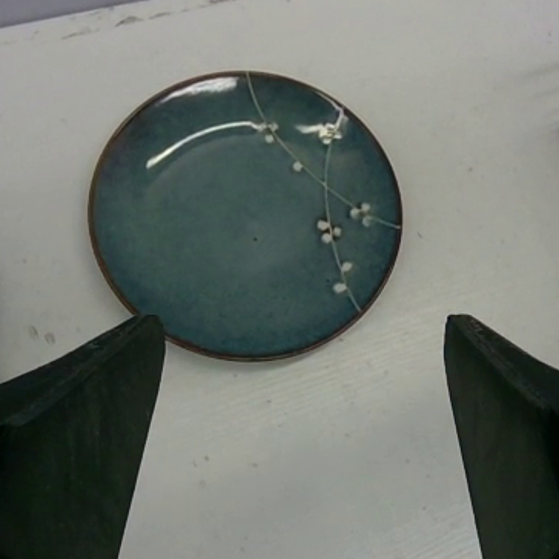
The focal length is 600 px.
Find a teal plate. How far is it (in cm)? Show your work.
Location: (248, 211)
Edges: (123, 125), (369, 305)
Size in pixels = √((369 − 123)² + (305 − 125)²) = 305 px
True size ≈ 20.5 cm
Depth = focal length × true size / size in pixels = 600 × 20.5 / 305 = 40.3 cm
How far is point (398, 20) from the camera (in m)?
0.50
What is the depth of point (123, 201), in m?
0.39
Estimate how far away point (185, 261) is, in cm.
39.4
